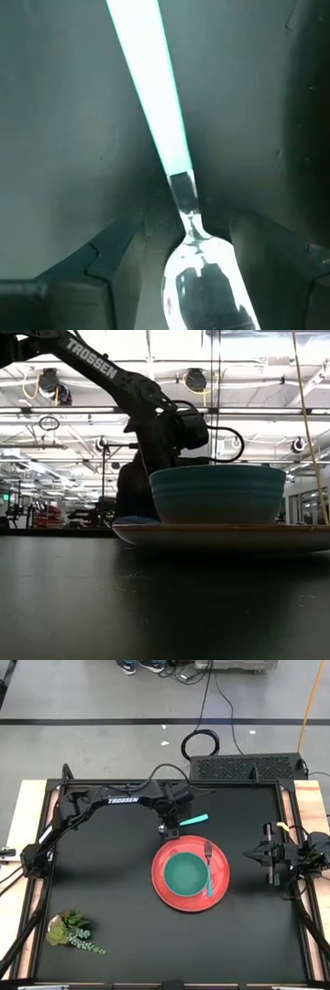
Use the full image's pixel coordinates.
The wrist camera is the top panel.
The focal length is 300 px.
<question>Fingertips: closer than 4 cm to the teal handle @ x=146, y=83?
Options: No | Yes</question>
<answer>No</answer>
